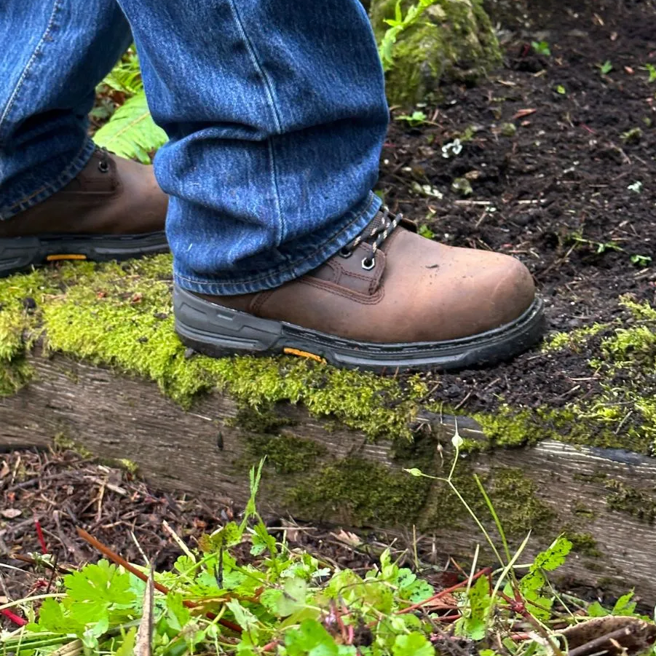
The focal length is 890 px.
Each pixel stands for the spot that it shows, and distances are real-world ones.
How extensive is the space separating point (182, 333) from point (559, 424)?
840 mm

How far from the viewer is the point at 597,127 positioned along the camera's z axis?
110 inches

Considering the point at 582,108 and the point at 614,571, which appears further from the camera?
the point at 582,108

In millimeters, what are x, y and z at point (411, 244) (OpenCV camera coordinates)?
(179, -182, 1926)

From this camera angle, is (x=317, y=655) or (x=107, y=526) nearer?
(x=317, y=655)

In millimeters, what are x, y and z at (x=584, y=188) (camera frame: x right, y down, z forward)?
(718, -391, 2511)

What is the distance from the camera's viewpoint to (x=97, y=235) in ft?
7.85

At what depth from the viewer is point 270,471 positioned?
6.64 feet

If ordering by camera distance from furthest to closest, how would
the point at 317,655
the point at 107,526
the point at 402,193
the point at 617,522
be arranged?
the point at 402,193 > the point at 107,526 > the point at 617,522 > the point at 317,655

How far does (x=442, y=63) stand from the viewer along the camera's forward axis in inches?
117

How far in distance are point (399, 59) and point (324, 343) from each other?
141cm

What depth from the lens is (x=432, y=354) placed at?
1.87 meters

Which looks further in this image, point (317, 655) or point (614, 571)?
point (614, 571)

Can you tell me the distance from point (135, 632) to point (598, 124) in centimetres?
227

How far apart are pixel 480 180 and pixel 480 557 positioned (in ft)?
3.74

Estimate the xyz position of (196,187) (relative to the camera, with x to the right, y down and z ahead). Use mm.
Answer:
(-258, -276, 1729)

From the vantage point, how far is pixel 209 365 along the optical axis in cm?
200

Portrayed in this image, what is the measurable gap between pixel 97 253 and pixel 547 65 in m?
1.71

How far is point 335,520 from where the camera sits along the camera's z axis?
79.3 inches

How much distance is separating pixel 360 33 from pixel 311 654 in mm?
1212

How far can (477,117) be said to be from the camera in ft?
9.36

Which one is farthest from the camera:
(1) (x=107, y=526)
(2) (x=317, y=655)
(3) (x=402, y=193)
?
(3) (x=402, y=193)

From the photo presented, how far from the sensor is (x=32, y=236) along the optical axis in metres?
2.32
